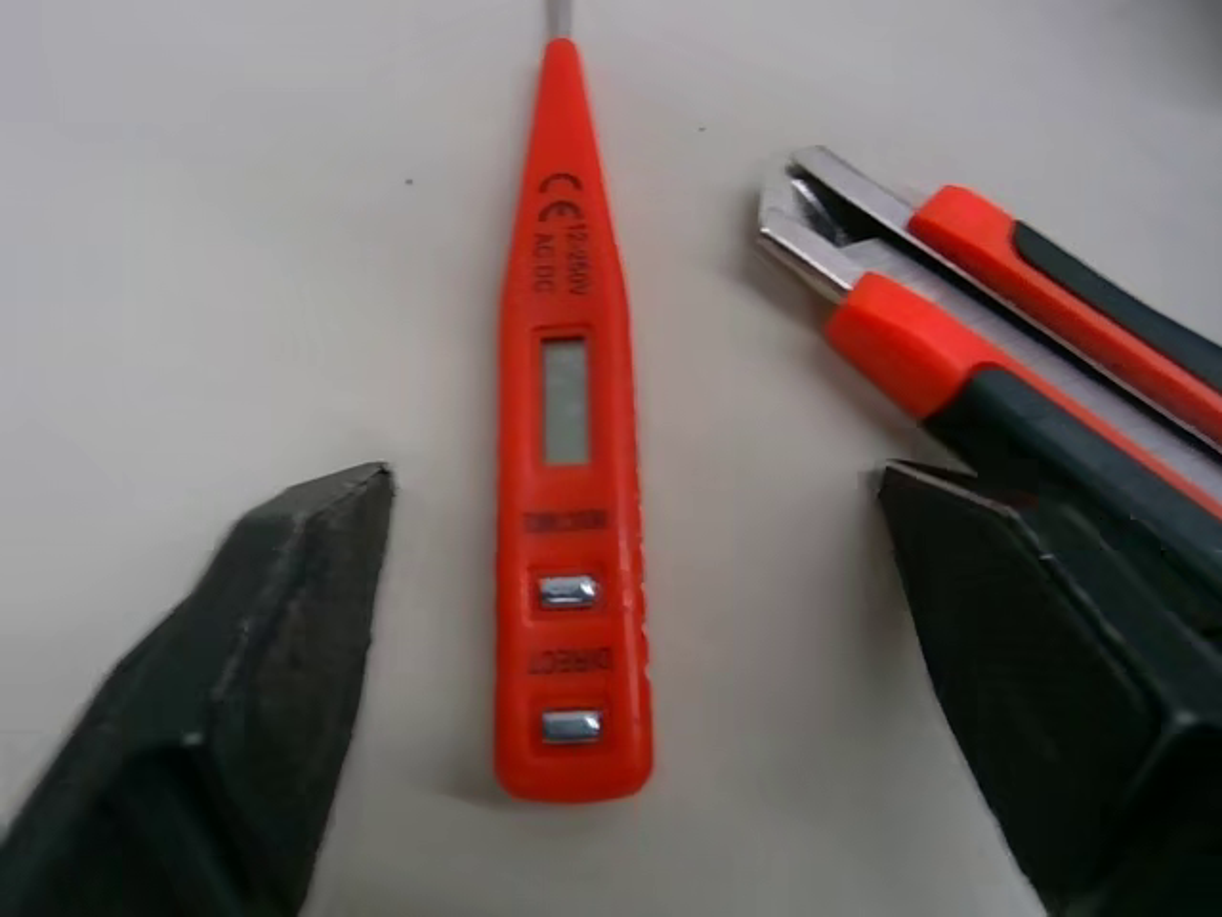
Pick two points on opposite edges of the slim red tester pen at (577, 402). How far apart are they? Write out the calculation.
Real span ≈ 1.8 cm
Edges: (499, 402), (634, 402)
Apparent span = 634 - 499 = 135 px
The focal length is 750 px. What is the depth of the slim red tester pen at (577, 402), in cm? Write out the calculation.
Distance = focal length · real span / apparent span = 750 · 1.8 / 135 = 10.0 cm
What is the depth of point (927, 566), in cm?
8.6
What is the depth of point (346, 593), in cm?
7.9
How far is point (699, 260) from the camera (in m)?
0.120
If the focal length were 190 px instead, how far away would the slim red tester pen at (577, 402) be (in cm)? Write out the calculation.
Distance = focal length · real span / apparent span = 190 · 1.8 / 135 = 2.5 cm
